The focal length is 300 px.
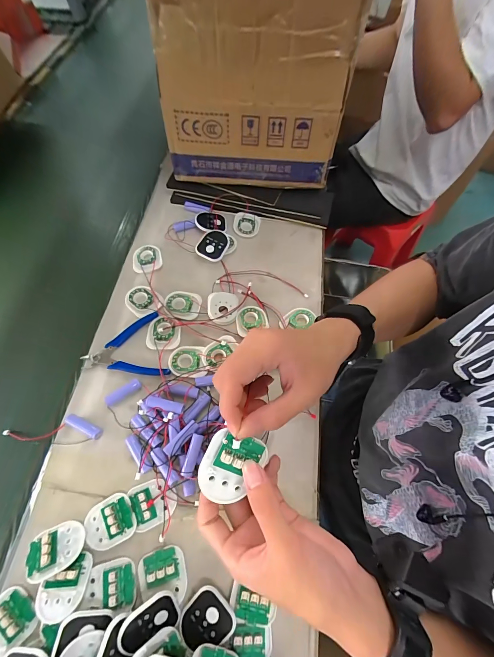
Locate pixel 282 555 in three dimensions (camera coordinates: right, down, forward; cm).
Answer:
(2.3, 15.1, 19.0)

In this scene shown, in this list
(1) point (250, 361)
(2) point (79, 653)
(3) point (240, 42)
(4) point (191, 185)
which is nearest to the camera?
(1) point (250, 361)

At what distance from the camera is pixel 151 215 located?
590 millimetres

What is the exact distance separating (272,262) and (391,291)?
0.241 meters

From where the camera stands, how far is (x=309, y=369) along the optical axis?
24.0 centimetres

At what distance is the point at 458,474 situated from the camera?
0.253m

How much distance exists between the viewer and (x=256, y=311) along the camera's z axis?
48.4 cm

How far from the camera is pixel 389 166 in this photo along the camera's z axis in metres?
0.840

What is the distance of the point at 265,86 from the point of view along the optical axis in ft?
1.450

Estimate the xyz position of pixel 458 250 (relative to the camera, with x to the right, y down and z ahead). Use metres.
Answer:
(0.245, -0.089, 0.348)

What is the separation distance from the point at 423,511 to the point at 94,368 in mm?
430

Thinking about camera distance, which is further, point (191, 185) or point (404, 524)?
point (191, 185)

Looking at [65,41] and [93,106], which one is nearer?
[65,41]

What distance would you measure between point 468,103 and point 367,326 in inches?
25.24

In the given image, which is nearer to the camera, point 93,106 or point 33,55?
point 33,55

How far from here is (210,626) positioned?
0.951 ft

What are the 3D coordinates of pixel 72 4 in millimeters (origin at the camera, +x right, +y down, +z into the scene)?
(-496, -920, 924)

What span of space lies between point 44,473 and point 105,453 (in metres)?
0.072

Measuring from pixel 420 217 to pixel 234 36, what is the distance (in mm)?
802

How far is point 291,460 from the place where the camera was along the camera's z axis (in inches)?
15.16

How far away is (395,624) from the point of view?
0.656 feet

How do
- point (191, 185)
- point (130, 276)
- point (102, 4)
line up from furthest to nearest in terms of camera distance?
point (102, 4) > point (191, 185) > point (130, 276)

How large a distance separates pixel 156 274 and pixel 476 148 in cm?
92.8
